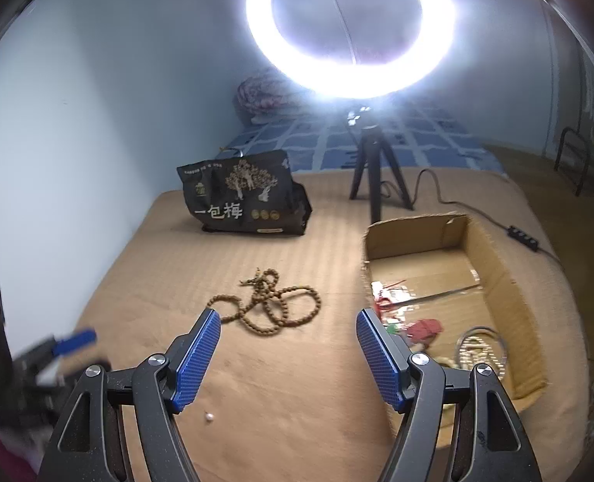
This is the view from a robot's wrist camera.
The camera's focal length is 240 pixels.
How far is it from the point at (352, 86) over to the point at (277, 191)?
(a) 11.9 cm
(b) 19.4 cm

b

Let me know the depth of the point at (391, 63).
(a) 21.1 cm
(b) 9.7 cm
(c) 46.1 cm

a

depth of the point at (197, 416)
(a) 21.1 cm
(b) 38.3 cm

a

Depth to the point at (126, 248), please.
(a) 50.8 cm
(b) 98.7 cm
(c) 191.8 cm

a

